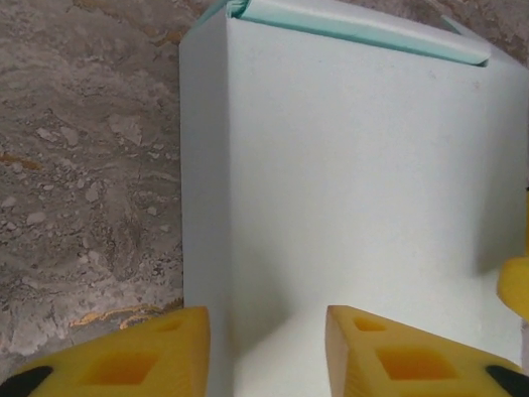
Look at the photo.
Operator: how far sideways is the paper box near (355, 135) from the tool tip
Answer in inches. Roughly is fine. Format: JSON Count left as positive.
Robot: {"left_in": -1}
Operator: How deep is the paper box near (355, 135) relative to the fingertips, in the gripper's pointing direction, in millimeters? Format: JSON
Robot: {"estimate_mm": 37}
